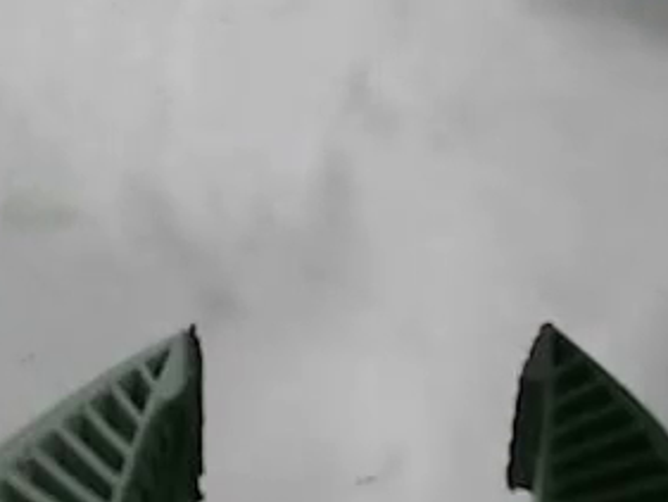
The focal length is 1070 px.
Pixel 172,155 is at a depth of 0.187m.
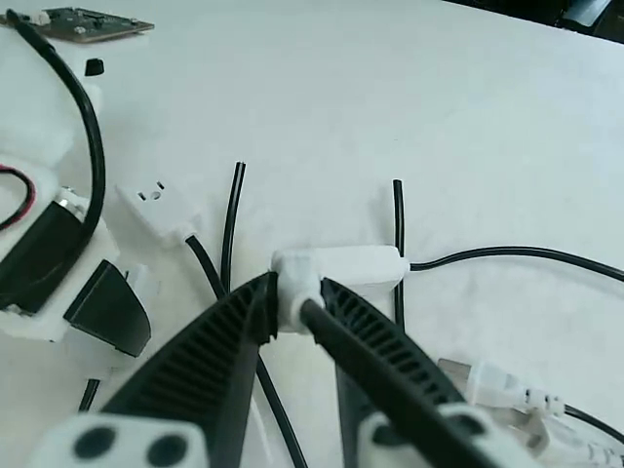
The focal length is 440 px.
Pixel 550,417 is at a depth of 0.207m.
